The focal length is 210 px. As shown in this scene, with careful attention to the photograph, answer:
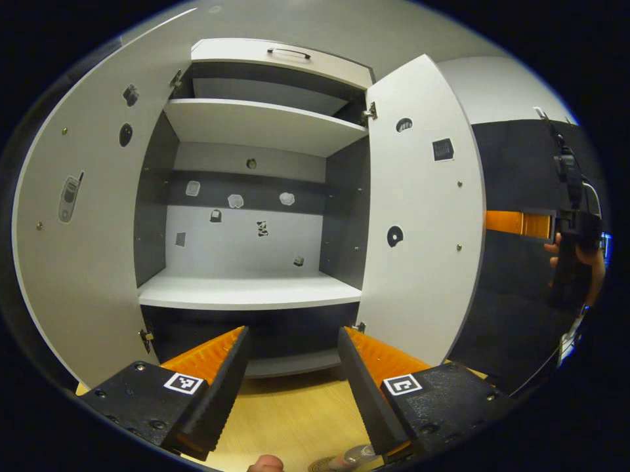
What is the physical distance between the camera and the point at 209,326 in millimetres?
480

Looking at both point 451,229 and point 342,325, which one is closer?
point 451,229

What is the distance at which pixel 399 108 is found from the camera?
0.34m

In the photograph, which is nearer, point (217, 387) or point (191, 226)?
point (217, 387)

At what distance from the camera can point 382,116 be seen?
1.271 ft

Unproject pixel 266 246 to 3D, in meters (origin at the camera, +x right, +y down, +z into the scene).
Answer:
(-0.149, 0.035, 0.627)

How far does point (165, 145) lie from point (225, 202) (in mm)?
261

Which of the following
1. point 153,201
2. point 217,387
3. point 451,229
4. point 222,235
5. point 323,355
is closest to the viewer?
point 217,387

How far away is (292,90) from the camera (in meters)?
0.47

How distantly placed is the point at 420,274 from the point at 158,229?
0.58 m

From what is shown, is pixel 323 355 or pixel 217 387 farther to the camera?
pixel 323 355

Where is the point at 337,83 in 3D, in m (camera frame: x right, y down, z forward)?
(0.074, -0.469, 0.424)

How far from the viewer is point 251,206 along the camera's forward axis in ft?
1.96

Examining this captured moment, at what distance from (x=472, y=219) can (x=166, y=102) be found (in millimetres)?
583

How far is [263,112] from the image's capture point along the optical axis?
0.38 m

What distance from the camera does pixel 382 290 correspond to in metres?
0.37

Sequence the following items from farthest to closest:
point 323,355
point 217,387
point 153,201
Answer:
point 323,355 > point 153,201 > point 217,387

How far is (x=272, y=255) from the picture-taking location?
63.7 centimetres

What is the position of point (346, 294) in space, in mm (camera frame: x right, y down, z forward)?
(67, 136, 416)

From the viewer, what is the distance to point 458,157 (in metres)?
0.23

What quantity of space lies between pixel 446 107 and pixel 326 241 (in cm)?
53.3

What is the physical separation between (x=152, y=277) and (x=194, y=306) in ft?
0.66

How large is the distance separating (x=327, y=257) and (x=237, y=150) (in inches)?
18.48
